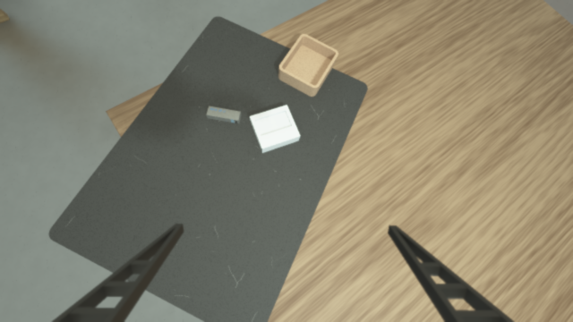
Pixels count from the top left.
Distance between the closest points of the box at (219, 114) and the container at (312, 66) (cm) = 9.4
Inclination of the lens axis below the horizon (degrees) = 73
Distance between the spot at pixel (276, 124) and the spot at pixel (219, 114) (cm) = 8.9
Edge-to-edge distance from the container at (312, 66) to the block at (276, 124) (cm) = 4.7
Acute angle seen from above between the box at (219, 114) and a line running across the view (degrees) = 9
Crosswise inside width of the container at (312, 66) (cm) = 6.5
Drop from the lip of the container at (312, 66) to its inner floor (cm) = 2.1
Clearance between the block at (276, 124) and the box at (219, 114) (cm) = 1.7
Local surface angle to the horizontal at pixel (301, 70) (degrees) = 0
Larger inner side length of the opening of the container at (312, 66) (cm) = 7.9
